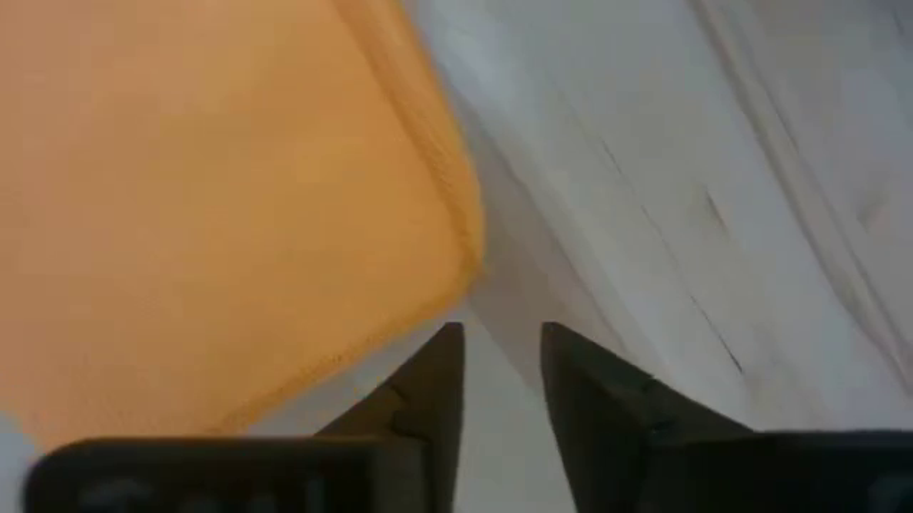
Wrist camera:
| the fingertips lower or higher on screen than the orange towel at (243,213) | Lower. |
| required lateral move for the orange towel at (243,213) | Left. |
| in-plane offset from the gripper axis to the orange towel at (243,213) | 73 millimeters left; 21 millimeters up. |
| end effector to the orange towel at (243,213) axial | 34 millimeters. |
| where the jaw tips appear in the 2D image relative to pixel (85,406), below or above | Above. |
